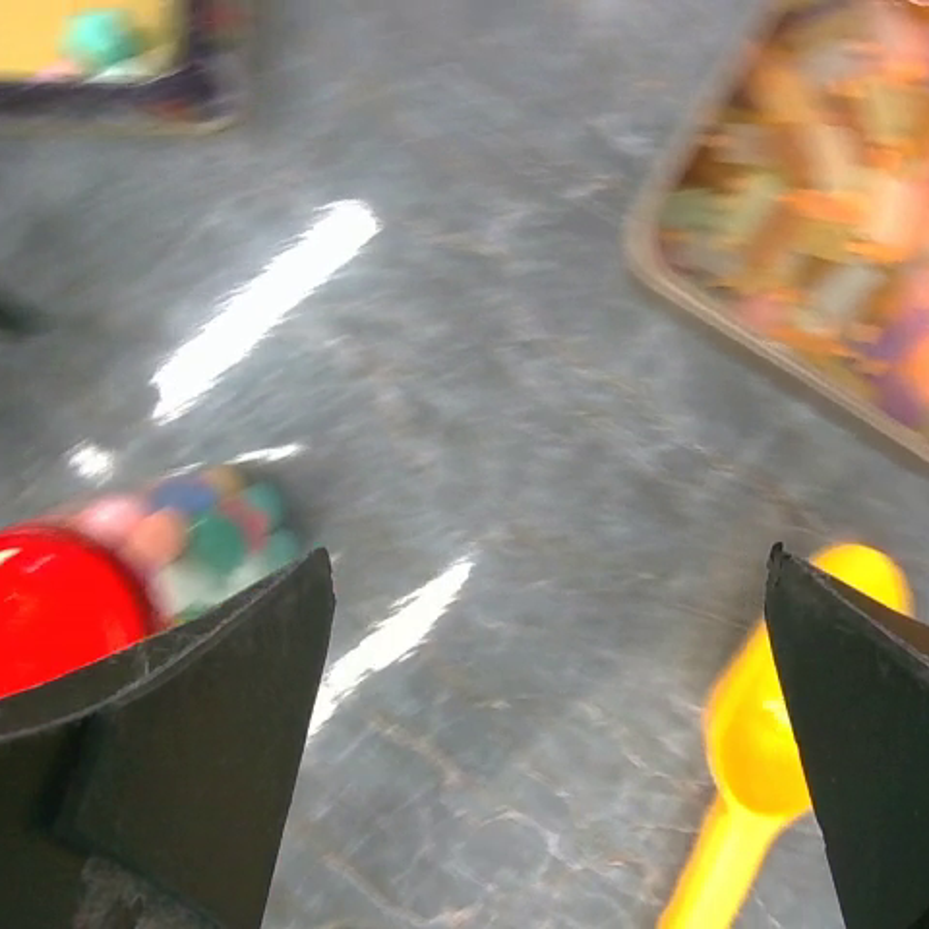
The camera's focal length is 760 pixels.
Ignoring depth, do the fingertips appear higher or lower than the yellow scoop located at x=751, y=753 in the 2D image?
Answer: Higher
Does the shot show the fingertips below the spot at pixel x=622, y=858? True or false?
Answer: False
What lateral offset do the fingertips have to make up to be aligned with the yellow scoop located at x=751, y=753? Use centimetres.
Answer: 8.3 right
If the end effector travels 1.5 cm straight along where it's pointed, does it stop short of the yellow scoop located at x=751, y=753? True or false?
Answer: True
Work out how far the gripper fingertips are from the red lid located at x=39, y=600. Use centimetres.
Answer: 15.1
